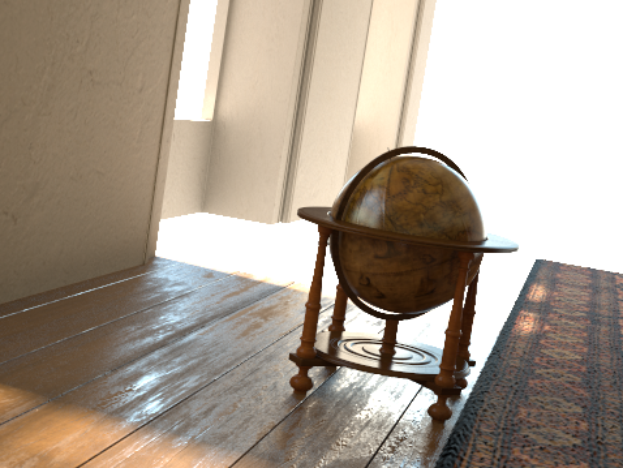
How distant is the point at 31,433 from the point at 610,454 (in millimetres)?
2968

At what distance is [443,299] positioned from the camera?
6432 mm

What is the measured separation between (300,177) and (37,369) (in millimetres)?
8877

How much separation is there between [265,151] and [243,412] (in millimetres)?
8388

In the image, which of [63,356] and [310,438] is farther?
[63,356]

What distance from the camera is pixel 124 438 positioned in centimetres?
521

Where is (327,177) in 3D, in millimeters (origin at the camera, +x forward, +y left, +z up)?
(16307, -230, 792)

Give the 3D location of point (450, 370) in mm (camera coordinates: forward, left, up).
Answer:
(6206, -745, -734)

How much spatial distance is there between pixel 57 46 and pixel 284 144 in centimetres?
655

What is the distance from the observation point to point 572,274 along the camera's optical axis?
44.4 feet

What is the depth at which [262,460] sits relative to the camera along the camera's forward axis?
5.17 m

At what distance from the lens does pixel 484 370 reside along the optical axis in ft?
24.9

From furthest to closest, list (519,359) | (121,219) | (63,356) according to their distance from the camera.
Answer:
1. (121,219)
2. (519,359)
3. (63,356)

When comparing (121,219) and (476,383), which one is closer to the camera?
(476,383)

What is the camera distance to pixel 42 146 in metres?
7.69

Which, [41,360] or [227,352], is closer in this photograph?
[41,360]

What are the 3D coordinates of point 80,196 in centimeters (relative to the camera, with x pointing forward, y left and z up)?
(841, 168, 28)

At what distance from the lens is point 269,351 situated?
7.34 meters

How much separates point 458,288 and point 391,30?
15.8 meters

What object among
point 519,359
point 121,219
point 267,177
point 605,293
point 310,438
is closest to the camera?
point 310,438

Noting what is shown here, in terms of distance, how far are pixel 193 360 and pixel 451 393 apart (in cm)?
156

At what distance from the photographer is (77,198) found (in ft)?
27.5

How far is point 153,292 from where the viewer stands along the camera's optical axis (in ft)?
28.5
